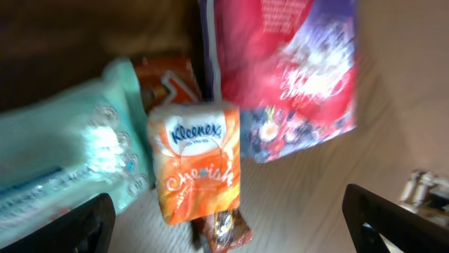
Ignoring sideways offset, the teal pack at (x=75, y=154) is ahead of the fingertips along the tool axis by 0.020 metres.
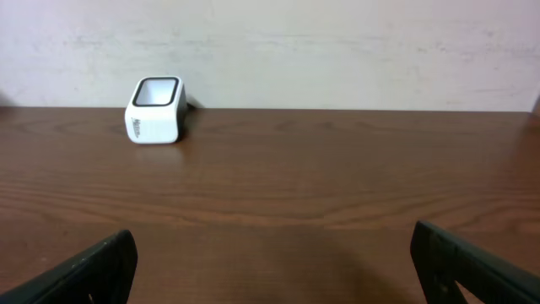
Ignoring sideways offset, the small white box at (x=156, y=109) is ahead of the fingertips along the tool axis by 0.370 metres.
